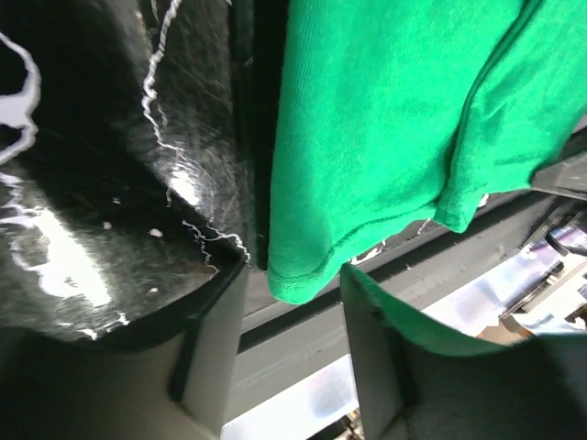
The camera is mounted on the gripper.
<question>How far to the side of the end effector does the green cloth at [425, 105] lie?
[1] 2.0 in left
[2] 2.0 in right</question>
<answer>[2] 2.0 in right</answer>
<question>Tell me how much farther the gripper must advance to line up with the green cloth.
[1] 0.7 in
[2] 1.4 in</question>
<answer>[2] 1.4 in</answer>
